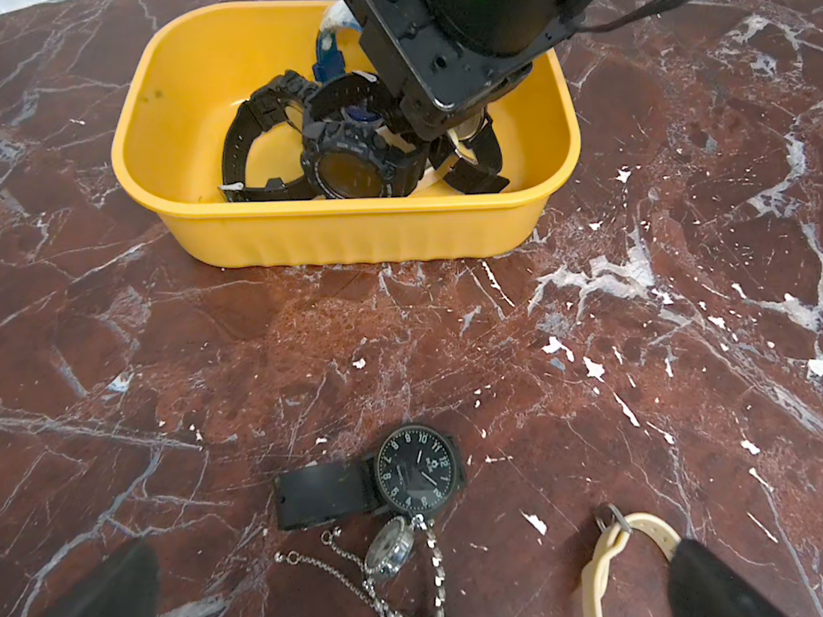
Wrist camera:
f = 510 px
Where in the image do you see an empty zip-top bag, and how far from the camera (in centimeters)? No empty zip-top bag in view, so I can't say.
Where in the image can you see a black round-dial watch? (418, 467)
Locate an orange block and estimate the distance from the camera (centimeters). I can't spot any orange block.
